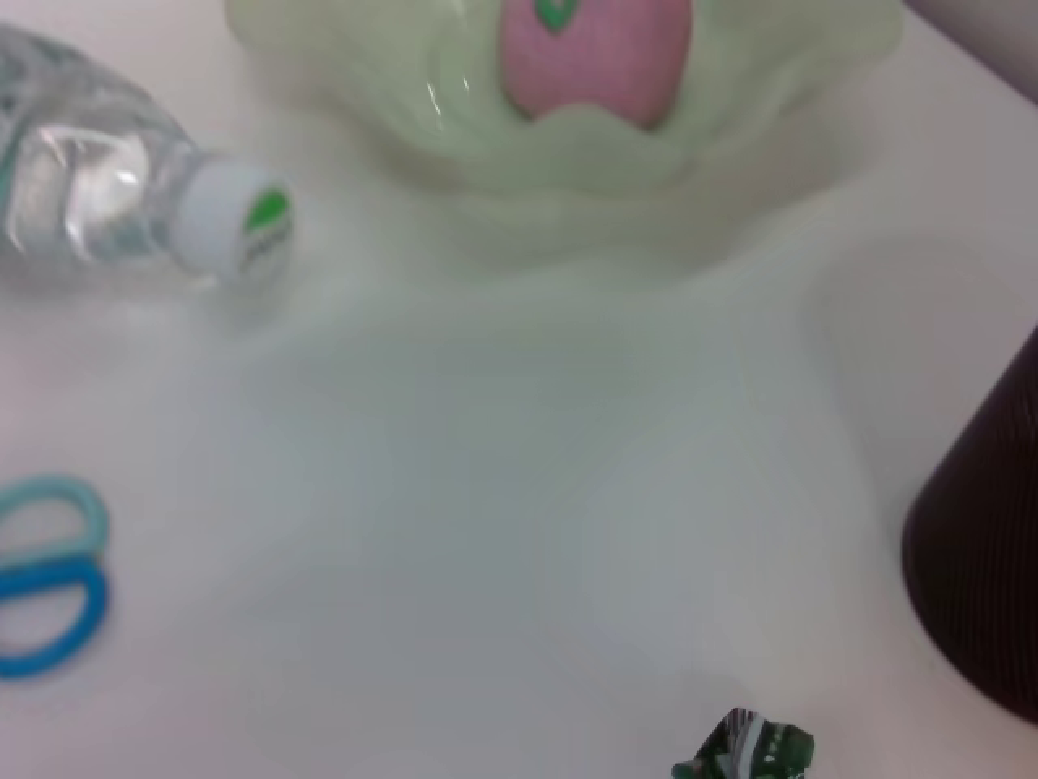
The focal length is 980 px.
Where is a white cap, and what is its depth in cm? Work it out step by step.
Position in the image: (232, 228)
Endpoints: (180, 203), (291, 240)
Size in the image = sqrt((291 - 180)^2 + (240 - 203)^2) = 117 px
Physical size: about 3.2 cm
Distance = focal length * physical size / size in the image = 980 * 3.2 / 117 = 26.8 cm
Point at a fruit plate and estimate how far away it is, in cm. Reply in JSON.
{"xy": [412, 64], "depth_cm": 35.7}
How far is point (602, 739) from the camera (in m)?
0.22
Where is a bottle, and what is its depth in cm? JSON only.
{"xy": [106, 185], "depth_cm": 26.5}
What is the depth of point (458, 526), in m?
0.25
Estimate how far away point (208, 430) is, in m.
0.27
